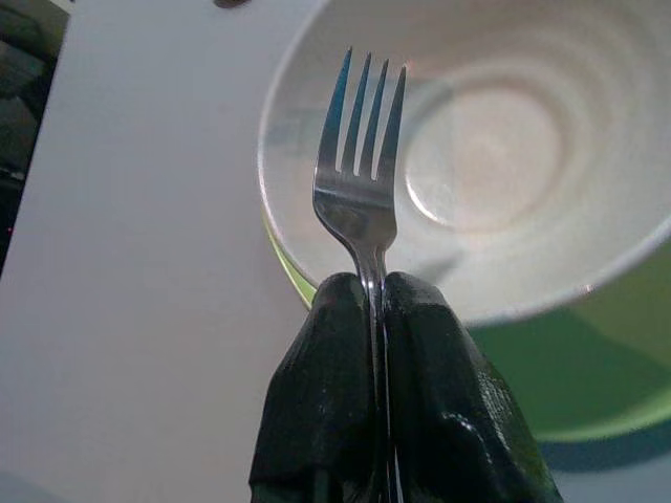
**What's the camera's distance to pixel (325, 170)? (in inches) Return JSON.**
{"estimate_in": 5.0}

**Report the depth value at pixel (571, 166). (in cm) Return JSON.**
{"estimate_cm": 15.8}

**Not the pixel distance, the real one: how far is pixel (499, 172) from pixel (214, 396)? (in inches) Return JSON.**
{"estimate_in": 7.9}

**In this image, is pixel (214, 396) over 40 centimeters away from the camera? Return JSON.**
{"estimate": false}

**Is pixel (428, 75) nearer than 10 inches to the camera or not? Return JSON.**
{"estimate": true}

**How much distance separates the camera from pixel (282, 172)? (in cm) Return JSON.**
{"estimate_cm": 17.4}

